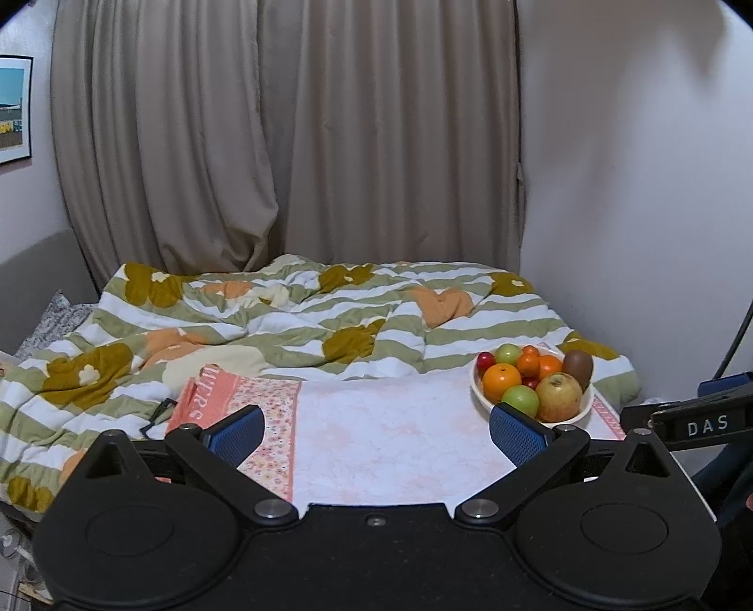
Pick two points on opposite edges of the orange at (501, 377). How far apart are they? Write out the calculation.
True size: about 5.9 cm
Edge pixels: (483, 393), (515, 367)
Apparent size = sqrt((515 - 483)^2 + (393 - 367)^2) = 41 px
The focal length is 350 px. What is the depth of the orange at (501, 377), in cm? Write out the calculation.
Depth = focal length * true size / apparent size = 350 * 5.9 / 41 = 50.4 cm
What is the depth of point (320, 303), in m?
1.197
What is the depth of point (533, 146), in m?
1.258
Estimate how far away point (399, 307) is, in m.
1.066
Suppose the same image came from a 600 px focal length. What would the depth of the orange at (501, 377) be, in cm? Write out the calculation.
Depth = focal length * true size / apparent size = 600 * 5.9 / 41 = 86.3 cm
